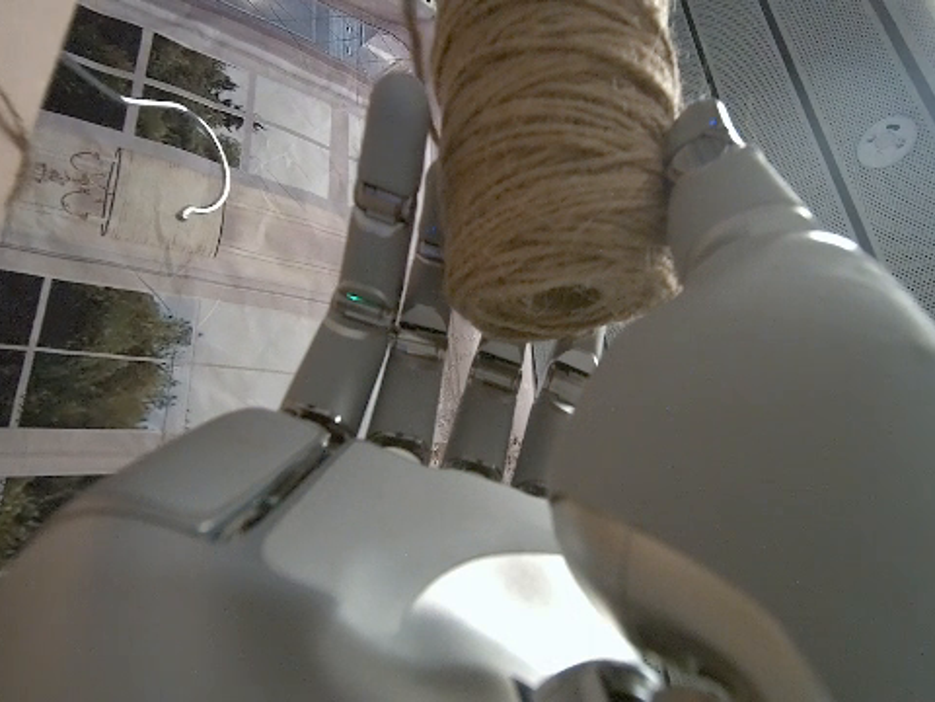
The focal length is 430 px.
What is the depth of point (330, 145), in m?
0.693
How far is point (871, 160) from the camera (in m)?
1.067
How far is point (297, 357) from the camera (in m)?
0.576
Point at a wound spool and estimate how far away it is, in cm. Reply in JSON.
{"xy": [552, 166], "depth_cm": 9.1}
